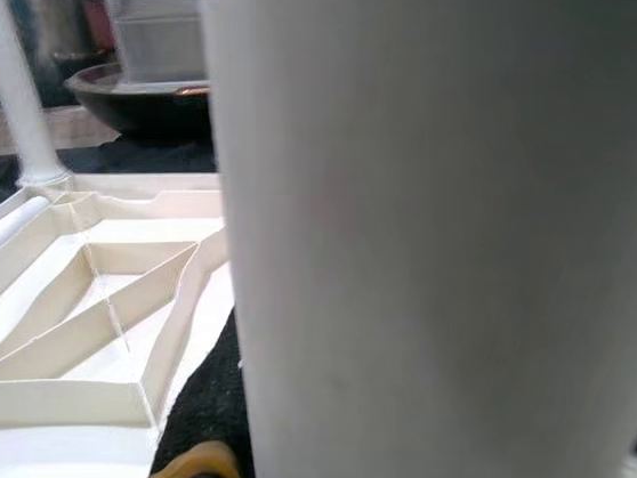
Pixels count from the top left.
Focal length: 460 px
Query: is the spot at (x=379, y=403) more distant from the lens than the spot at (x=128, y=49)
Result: nope
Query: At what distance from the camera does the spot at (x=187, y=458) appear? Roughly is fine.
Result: The depth is 6 cm.
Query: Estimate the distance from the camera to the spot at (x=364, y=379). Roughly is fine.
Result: The spot at (x=364, y=379) sits about 6 cm away.
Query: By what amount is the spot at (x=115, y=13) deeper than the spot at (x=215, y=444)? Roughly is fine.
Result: Something like 60 cm.
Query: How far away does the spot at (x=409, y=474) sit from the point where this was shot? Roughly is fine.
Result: The depth is 6 cm.
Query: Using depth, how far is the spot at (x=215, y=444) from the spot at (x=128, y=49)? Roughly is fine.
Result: Around 75 cm, point to point.
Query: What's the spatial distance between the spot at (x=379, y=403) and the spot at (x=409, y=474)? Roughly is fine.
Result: Somewhere around 1 cm.
